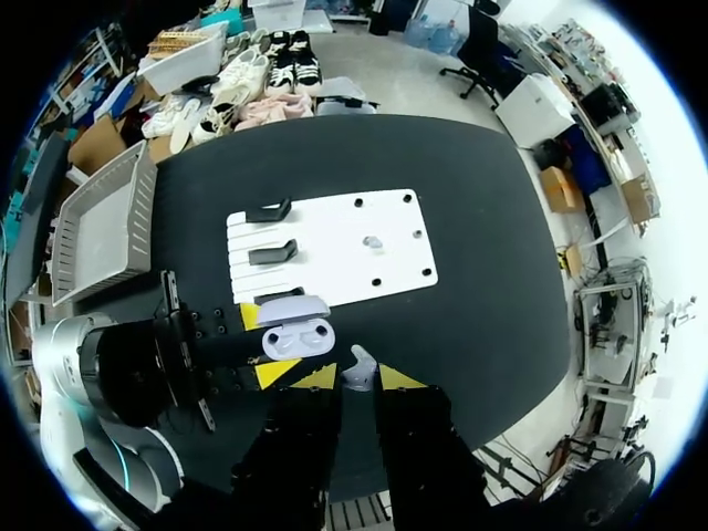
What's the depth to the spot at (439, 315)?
approximately 34.7 cm
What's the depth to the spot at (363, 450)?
approximately 29.9 cm
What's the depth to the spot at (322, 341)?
approximately 15.0 cm
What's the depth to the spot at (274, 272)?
approximately 30.6 cm
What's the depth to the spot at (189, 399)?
approximately 12.6 cm
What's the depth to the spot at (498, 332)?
approximately 36.6 cm
